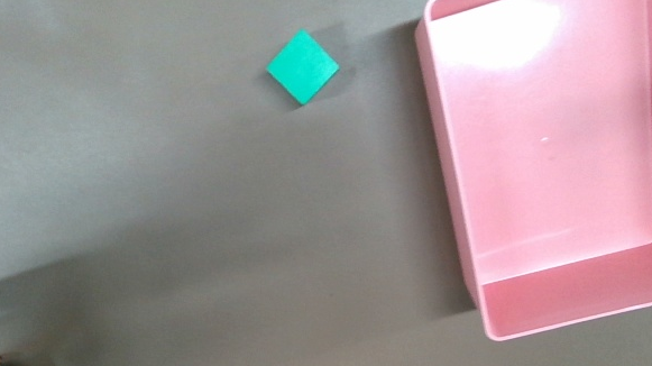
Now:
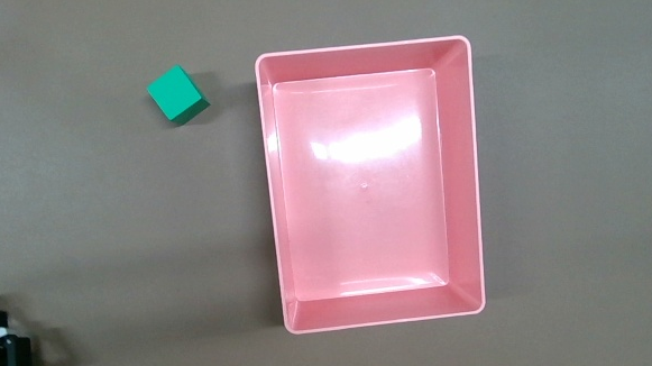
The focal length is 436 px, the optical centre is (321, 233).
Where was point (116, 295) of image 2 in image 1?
[264, 312]
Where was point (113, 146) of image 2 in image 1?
[230, 145]
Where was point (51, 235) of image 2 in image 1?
[179, 260]
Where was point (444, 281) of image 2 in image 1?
[651, 237]
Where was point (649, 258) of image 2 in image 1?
out of view
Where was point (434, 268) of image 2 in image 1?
[637, 224]
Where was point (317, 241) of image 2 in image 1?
[490, 216]
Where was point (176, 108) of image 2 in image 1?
[309, 87]
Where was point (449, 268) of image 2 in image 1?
out of view
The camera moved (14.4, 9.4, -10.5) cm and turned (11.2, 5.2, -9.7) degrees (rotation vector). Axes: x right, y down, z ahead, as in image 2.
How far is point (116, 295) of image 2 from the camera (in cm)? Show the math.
Same point in image 1: (264, 312)
Lens distortion: small
With the camera's turn undone = (264, 312) rotated by (-11.2, -5.2, 9.7) degrees = (198, 391)
Shift in y = 391 - 295 = 96 px
Pixels from centre = 391 - 233 = 158 px
Depth = (focal length × move down - pixels from centre × move ahead) / shift = (436 × 9.4 - 158 × (-10.5)) / 96 = (4098.4 - (-1659)) / 96 = 5757.4 / 96 = 60.0 cm
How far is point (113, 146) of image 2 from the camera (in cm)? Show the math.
Same point in image 1: (230, 145)
Lens distortion: small
With the camera's turn undone = (230, 145) rotated by (-11.2, -5.2, 9.7) degrees = (200, 213)
Shift in x = 200 - 113 = 87 px
Pixels from centre = 200 - 321 = -121 px
Depth = (focal length × move right - pixels from centre × move ahead) / shift = (436 × 14.4 - (-121) × (-10.5)) / 87 = (6278.4 - 1270.5) / 87 = 5007.9 / 87 = 57.6 cm
